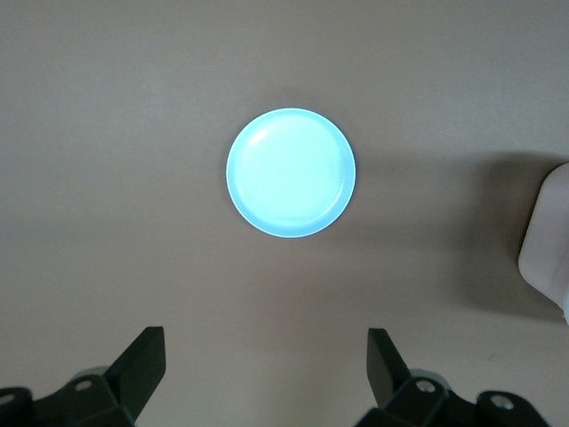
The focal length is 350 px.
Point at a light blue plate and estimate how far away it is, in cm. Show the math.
Position in the image: (291, 165)
Edges: (291, 108), (291, 237)
Size in pixels = 237 − 108 = 129 px
Real size ≈ 18.5 cm
Depth = focal length × real size / size in pixels = 350 × 18.5 / 129 = 50.2 cm
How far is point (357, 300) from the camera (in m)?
0.557
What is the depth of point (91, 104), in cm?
49.5
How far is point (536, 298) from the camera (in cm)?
55.2
